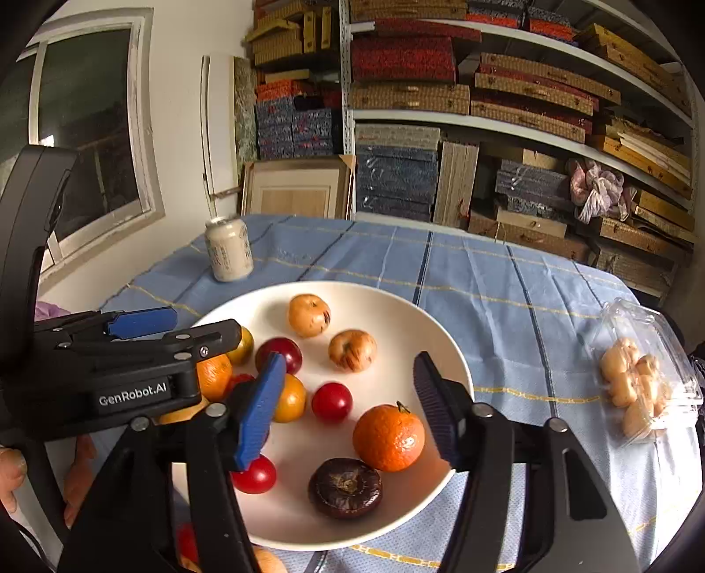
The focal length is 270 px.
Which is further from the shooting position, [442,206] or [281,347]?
[442,206]

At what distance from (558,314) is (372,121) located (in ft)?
3.799

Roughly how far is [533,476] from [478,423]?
2.8 cm

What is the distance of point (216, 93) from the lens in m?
1.021

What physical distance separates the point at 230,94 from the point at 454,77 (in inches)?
45.18

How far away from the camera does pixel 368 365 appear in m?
0.217

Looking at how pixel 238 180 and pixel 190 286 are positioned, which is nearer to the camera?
pixel 190 286

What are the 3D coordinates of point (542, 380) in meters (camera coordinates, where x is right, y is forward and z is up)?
(0.195, 0.210, -0.091)

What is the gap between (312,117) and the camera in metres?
1.203

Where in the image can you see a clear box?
(647, 370)

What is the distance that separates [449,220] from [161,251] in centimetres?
138.8

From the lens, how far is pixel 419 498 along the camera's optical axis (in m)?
0.114

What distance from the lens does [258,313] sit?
276 mm

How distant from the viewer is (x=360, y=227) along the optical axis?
0.556 meters

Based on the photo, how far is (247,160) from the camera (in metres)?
1.398

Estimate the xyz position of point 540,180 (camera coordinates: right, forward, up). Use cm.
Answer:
(82.2, 87.4, 46.7)

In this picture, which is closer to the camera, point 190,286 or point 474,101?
point 190,286

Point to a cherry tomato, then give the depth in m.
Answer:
[331,401], 0.179 m

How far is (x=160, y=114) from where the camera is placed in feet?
2.724
